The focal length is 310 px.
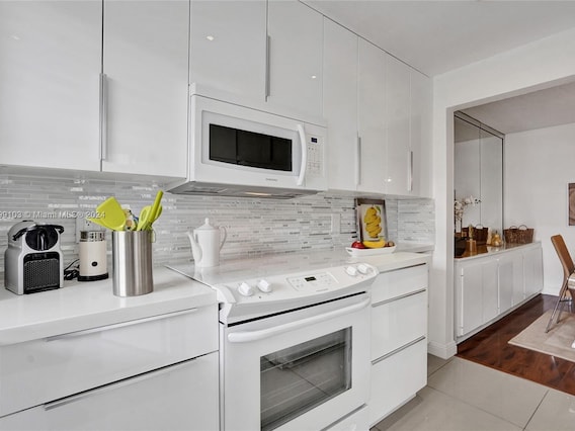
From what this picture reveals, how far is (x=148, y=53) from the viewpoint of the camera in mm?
1322

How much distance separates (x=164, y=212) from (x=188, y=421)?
1.00 m

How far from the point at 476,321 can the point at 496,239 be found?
144 cm

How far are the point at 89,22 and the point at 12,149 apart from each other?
543mm

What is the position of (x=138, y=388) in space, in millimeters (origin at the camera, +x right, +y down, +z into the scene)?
(-463, 538, 998)

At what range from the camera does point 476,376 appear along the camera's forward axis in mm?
2398

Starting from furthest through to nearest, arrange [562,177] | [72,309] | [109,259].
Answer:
[562,177] → [109,259] → [72,309]

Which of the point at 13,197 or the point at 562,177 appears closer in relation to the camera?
the point at 13,197

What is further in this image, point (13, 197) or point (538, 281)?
point (538, 281)

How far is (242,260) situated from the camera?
74.7 inches

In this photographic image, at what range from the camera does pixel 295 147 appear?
1760 mm

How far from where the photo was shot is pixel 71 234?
145cm

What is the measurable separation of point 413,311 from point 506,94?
6.00 ft

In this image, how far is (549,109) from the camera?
3.79 metres

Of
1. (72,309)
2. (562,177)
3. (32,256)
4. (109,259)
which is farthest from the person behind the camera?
(562,177)

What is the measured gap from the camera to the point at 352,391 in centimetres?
157

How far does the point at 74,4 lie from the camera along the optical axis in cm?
117

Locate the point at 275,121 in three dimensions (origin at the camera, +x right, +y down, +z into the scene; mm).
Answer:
(-59, -495, 1664)

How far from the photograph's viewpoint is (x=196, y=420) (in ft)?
3.61

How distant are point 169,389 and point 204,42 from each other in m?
1.43

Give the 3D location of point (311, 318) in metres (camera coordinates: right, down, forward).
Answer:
(0.11, 0.45, 1.37)

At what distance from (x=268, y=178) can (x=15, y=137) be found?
38.8 inches

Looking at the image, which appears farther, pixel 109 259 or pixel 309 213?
pixel 309 213
